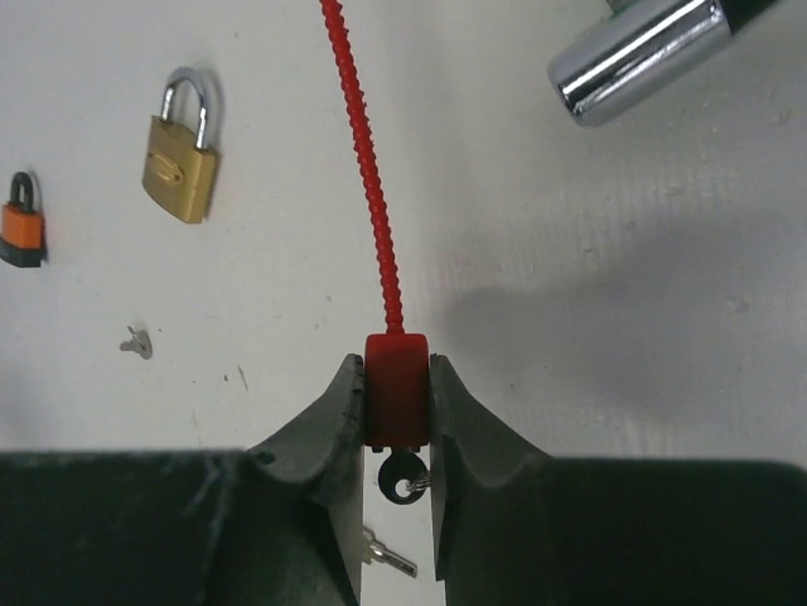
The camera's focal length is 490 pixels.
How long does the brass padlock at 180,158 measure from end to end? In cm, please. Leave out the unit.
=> 7.3
